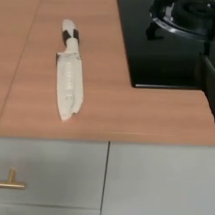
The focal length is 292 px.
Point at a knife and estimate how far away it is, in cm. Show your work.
Location: (69, 70)
Edges: (56, 70), (82, 70)
Span in the image = 82 - 56 = 26 px
Physical span ≈ 4.3 cm
Distance = focal length · physical span / span in the image = 292 · 4.3 / 26 = 48.3 cm
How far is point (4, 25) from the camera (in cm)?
62.1
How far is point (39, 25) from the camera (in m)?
0.619
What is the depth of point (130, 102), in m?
0.447
